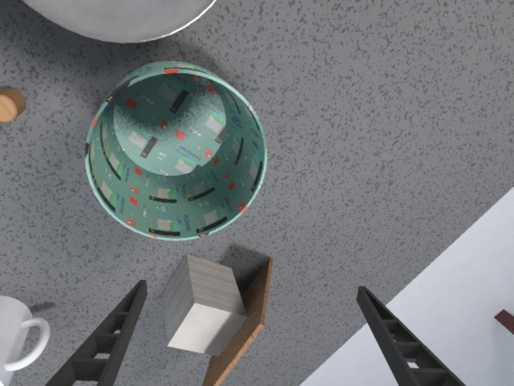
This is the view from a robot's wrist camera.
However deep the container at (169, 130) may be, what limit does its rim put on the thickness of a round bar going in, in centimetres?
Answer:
13.2
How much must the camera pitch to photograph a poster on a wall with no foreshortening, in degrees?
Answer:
59
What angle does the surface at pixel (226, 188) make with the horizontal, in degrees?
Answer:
87
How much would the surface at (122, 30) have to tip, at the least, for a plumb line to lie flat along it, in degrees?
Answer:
32
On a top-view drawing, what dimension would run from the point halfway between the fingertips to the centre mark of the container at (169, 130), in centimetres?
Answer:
2.1
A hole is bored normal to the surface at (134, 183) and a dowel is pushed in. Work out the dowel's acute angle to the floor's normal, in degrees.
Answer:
84
